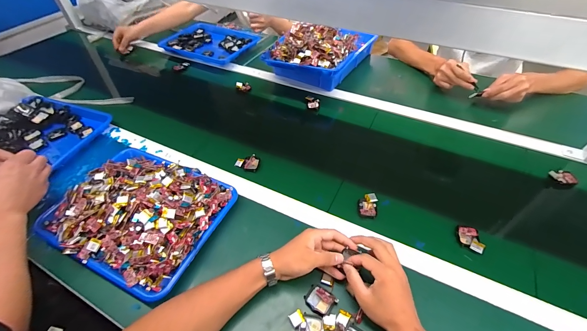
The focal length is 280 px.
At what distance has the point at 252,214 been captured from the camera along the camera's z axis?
0.557 m

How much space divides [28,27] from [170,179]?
1.808 metres

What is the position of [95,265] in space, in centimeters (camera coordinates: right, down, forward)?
(-34.5, 17.4, 48.5)

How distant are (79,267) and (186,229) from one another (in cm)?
19.5

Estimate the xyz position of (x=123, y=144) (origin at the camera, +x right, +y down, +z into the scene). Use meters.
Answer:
(-0.437, -0.055, 0.713)

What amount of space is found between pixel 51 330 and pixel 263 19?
1062 millimetres

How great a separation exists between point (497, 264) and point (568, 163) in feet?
1.379

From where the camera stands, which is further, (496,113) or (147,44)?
(147,44)

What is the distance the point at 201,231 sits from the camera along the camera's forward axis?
50.5 centimetres

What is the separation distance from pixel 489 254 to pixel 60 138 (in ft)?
3.353

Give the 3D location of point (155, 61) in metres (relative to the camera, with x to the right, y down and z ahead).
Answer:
(-0.610, -0.456, 1.224)

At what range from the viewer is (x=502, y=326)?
42.1 cm

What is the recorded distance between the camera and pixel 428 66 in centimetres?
86.6

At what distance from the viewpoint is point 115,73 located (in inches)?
54.24

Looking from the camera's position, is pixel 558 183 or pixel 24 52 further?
pixel 24 52

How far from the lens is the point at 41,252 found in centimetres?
50.3

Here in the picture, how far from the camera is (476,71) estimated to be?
38.95 inches

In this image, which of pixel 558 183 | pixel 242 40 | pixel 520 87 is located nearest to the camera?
pixel 558 183

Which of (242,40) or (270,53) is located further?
(242,40)

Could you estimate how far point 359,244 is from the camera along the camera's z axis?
45.9cm

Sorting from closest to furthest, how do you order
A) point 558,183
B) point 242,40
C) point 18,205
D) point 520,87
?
1. point 18,205
2. point 558,183
3. point 520,87
4. point 242,40

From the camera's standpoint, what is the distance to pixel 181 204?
0.523 m

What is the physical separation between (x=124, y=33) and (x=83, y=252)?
2.817ft
